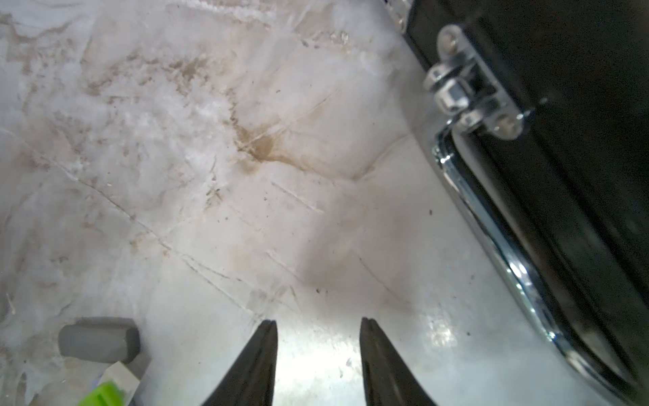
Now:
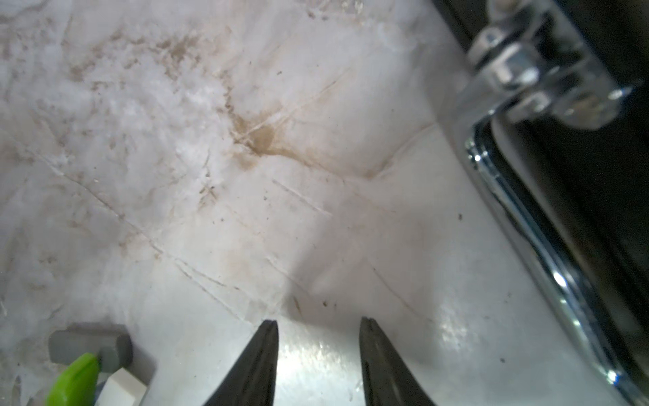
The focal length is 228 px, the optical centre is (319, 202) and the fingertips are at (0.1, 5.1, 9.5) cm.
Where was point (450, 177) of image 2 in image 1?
[422, 179]
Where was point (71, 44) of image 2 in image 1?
[90, 63]
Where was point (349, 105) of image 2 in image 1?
[338, 119]
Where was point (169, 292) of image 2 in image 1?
[176, 285]
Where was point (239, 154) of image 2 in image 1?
[242, 161]
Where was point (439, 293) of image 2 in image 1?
[415, 278]
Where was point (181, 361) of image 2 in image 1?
[186, 349]
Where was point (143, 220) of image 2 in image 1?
[153, 220]
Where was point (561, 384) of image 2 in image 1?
[517, 351]
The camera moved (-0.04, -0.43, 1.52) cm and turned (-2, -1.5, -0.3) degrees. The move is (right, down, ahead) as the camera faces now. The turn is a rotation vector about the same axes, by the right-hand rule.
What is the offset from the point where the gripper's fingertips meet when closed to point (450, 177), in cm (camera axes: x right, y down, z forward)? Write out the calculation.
Match in image 1: (422, 179)
Lens distortion: small
Without the rotation = (422, 179) rotated by (2, 1.5, 0.3) degrees = (430, 171)
Disparity in x = 430 - 450 = -20 px
Pixels from centre = 430 - 319 = 111 px
Depth = (focal length * move right - pixels from centre * move ahead) / disparity = (228 * (-0.04) - 111 * 1.52) / (-20) = (-9.12 - 168.72) / (-20) = -177.84 / (-20) = 8.9 cm
Right of the camera = (x - centre x) * depth / focal length = (450 - 319) * 8.9 / 228 = 5.1 cm
Down from the camera = (y - centre y) * depth / focal length = (177 - 202) * 8.9 / 228 = -1.0 cm
Offset = (right, down, depth) - fingertips = (5.1, -1.0, 8.9) - (0.1, 5.1, 9.5) = (5.0, -6.1, -0.6) cm
Between the fingers? no
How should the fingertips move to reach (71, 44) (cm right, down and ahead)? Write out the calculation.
Match in image 1: (90, 63)
Lens distortion: small
Without the rotation = (90, 63) rotated by (2, 1.5, 0.3) degrees = (98, 54)
Disparity in x = 98 - 71 = 27 px
Pixels from centre = 98 - 319 = -221 px
Depth = (focal length * move right - pixels from centre * move ahead) / disparity = (228 * (-0.04) - (-221) * 1.52) / 27 = (-9.12 - (-335.92)) / 27 = 326.8 / 27 = 12.1 cm
Right of the camera: about -13.2 cm
Down from the camera: about -7.8 cm
Offset = (right, down, depth) - fingertips = (-13.2, -7.8, 12.1) - (0.1, 5.1, 9.5) = (-13.3, -12.9, 2.6) cm
Between the fingers? no
